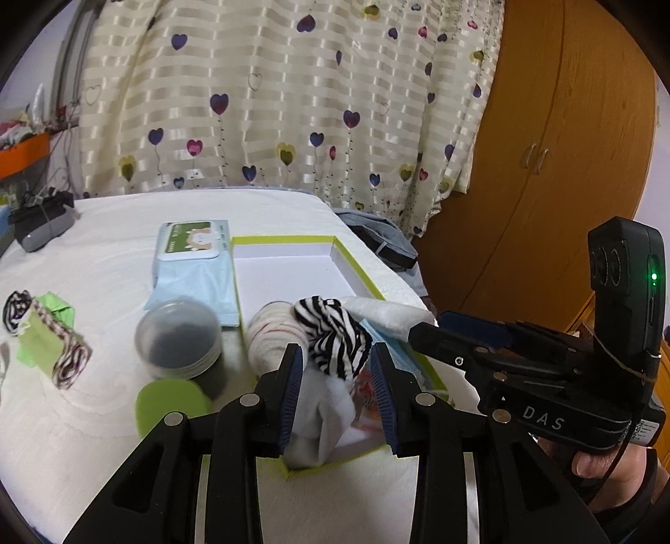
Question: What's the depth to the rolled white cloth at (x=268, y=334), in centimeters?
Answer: approximately 17.3 centimeters

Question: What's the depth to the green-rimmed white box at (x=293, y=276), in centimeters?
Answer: approximately 33.3 centimeters

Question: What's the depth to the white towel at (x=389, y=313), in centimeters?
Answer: approximately 23.3 centimeters

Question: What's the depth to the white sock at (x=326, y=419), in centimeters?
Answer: approximately 14.8 centimeters

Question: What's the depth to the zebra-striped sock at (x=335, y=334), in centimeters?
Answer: approximately 17.5 centimeters

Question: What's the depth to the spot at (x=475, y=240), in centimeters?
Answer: approximately 89.5 centimeters

